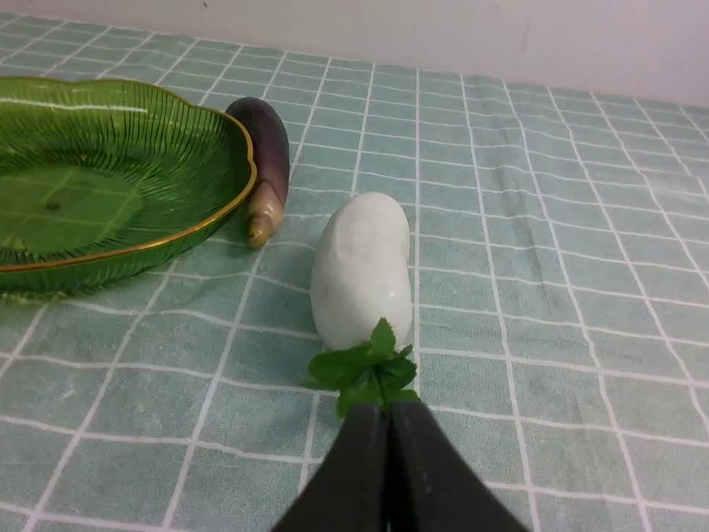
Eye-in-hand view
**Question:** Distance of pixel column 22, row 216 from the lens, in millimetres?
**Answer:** I'd estimate 418 mm.

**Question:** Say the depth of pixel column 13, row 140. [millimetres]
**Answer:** The depth is 478 mm.

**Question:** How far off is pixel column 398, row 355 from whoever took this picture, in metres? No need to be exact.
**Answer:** Close to 0.29 m.

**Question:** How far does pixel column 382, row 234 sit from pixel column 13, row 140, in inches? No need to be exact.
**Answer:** 12 in or so.

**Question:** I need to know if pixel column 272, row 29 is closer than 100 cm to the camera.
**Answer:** Yes

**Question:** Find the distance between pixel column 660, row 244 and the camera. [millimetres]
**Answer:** Approximately 480 mm.

